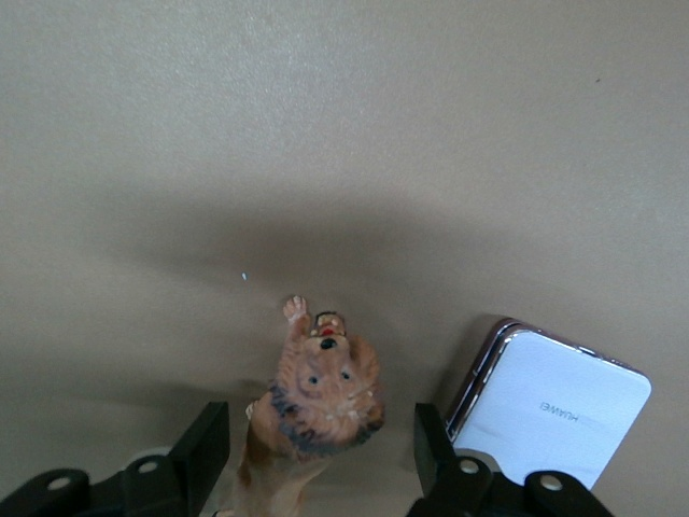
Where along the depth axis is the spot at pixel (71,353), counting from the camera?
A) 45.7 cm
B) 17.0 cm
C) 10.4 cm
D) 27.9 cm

B) 17.0 cm

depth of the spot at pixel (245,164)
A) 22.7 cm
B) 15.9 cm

B) 15.9 cm

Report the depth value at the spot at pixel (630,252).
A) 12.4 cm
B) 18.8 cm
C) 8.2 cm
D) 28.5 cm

B) 18.8 cm

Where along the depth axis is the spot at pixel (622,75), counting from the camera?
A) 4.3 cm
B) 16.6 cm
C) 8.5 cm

B) 16.6 cm

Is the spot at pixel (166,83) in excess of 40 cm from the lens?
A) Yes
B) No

B) No

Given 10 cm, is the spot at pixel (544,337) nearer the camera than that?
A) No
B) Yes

A) No

